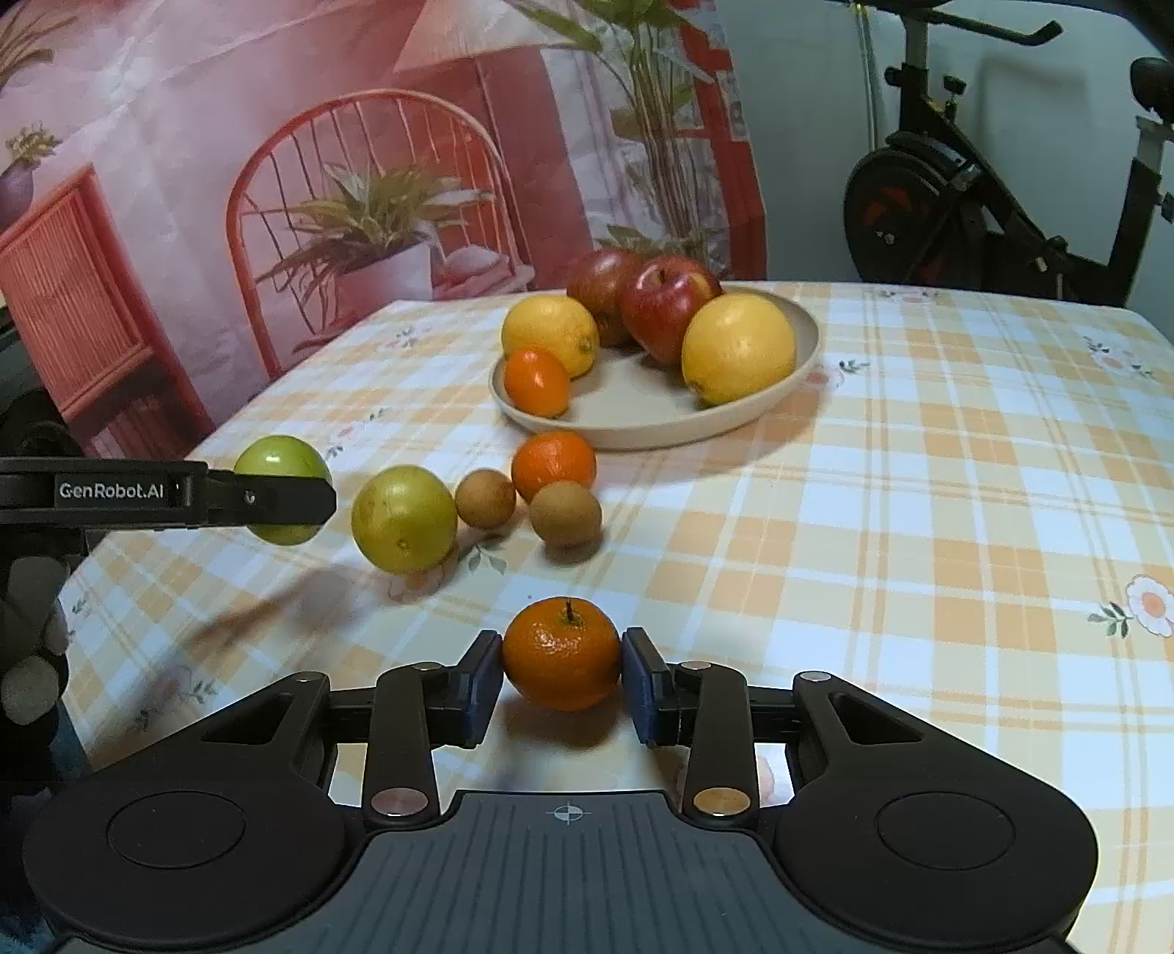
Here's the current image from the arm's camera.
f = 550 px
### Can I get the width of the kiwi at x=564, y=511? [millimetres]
28 mm.

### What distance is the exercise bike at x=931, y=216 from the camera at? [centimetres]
87 cm.

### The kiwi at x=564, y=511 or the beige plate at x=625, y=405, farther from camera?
The beige plate.

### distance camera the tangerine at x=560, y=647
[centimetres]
13 cm.

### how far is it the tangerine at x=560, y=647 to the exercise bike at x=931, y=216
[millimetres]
1299 mm.

